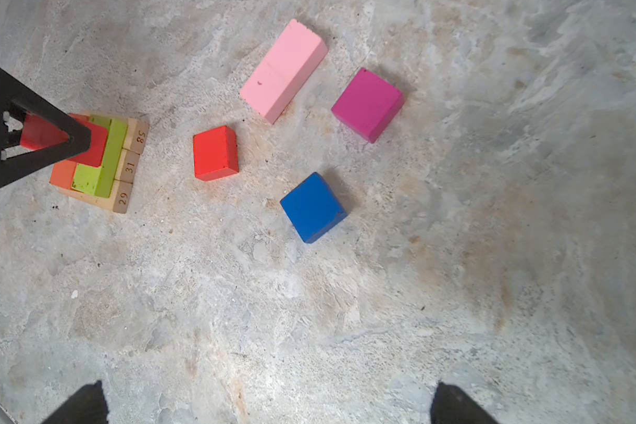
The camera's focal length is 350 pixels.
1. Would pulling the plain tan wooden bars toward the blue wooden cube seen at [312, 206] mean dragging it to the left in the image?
No.
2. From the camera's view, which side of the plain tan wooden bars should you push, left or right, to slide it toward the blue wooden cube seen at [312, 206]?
Left.
